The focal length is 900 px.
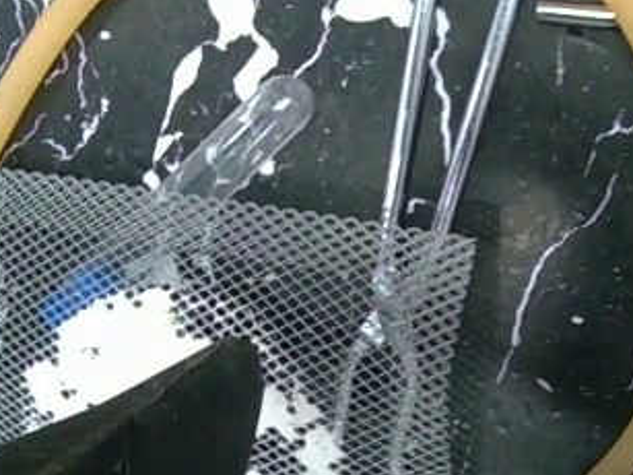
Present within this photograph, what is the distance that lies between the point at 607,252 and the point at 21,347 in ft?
0.482

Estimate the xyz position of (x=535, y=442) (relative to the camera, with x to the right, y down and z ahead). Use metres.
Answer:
(0.050, 0.047, 0.199)

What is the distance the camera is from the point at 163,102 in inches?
8.46

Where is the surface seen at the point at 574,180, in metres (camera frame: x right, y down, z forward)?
(0.054, -0.012, 0.183)

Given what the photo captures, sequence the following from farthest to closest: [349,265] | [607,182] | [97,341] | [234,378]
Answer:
[97,341], [349,265], [607,182], [234,378]

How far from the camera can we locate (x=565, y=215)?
0.185m

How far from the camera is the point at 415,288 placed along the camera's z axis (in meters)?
0.198

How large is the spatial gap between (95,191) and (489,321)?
0.322 ft

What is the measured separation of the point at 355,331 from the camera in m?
0.204

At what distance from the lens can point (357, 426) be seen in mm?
207

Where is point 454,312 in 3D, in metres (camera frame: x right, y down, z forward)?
(0.031, 0.017, 0.198)

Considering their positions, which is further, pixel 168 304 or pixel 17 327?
pixel 17 327

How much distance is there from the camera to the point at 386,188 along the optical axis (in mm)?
199

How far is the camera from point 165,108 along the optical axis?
215mm

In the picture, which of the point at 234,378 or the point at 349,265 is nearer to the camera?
the point at 234,378

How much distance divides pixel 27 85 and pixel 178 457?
12.8 centimetres

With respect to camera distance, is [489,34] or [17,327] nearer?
[489,34]

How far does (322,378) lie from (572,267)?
0.205 feet

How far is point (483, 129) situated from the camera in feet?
0.616

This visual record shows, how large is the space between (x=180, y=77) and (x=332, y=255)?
0.052 meters

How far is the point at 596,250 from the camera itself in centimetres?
18.4

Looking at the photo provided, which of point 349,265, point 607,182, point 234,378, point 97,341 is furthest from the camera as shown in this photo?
point 97,341

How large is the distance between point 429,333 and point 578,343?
0.033 metres
